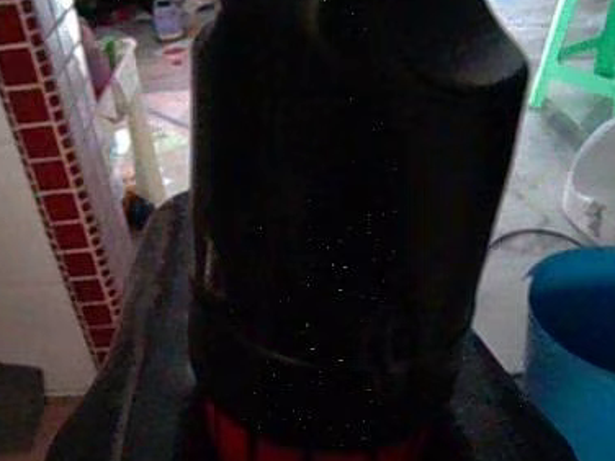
Tell me the distance from the viewpoint to the point at (537, 249). No need to be exact.
54 inches

Tell me the distance from the viewpoint to the point at (66, 340). No need to be exact.
41 inches

Tell me the distance from the viewpoint to the point at (94, 196). No need to be exact.
36 inches

Tell me the distance from the viewpoint to the point at (596, 210). No need to be exact.
54 inches

Tell me the distance from the viewpoint to the point at (5, 270). No need to be exact.
38 inches

